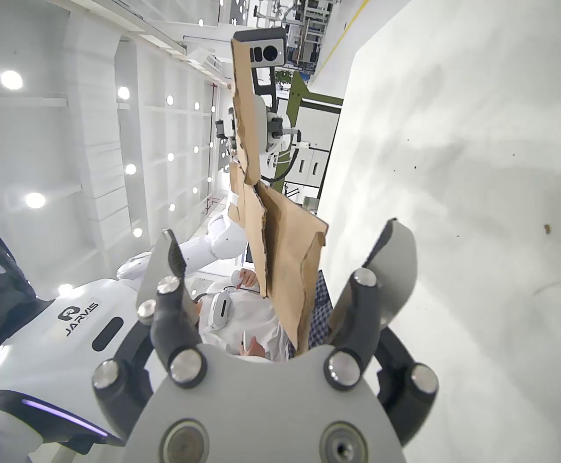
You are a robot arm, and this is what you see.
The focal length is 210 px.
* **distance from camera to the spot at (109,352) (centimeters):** 32.5
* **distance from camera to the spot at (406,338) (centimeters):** 22.8
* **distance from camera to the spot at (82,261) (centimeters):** 318.9
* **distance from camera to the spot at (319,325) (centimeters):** 69.2
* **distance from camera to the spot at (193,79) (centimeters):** 436.6
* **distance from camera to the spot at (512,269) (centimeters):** 13.9
